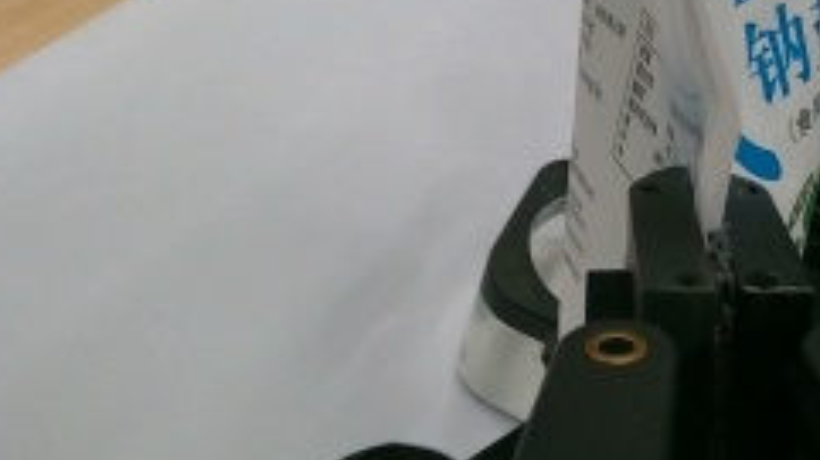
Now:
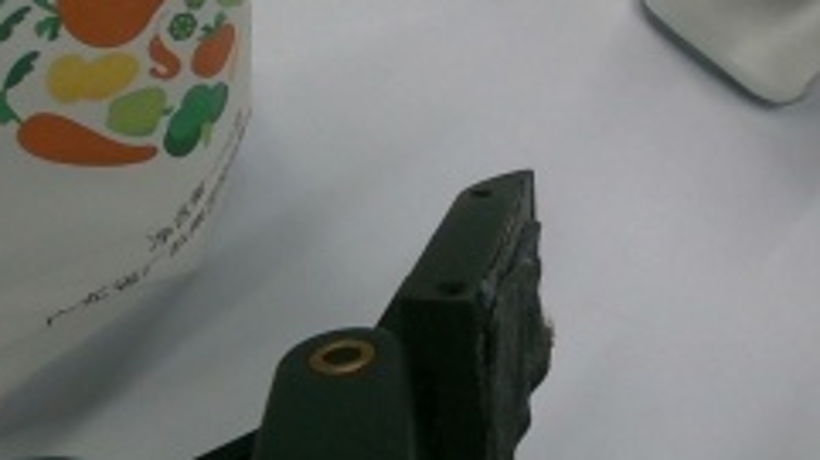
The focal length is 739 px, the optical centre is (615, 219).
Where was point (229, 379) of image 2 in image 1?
out of view
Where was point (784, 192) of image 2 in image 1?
out of view
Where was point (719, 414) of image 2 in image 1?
out of view
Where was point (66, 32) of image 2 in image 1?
out of view
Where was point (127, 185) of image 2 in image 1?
out of view
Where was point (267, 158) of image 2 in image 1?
out of view
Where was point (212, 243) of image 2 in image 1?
out of view
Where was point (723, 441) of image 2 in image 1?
out of view
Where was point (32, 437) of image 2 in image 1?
out of view
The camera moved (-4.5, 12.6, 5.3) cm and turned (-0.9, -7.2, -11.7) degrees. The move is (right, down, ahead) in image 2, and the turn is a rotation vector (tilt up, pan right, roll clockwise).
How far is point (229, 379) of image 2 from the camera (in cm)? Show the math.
Match in image 1: out of view, so can't triangulate
Estimated depth ~ 14.9 cm
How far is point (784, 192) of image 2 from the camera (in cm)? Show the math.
Match in image 1: out of view, so can't triangulate
Estimated depth ~ 23.2 cm
